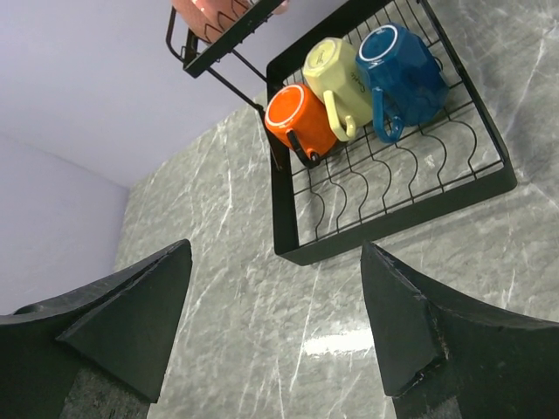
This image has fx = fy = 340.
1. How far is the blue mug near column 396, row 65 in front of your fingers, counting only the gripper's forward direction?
274mm
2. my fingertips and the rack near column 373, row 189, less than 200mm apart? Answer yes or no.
No
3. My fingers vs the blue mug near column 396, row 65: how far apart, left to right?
122mm to the right
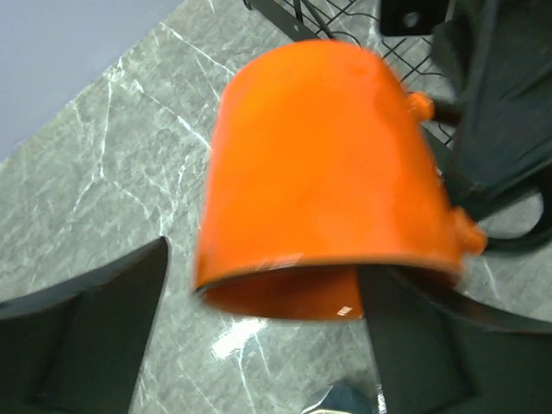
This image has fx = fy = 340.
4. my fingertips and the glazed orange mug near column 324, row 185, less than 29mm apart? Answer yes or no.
No
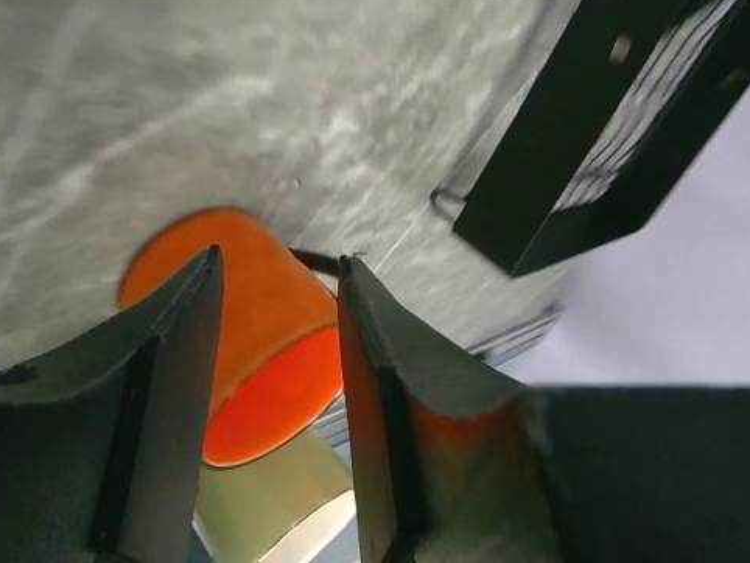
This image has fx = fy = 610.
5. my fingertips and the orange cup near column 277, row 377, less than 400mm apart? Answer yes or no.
Yes
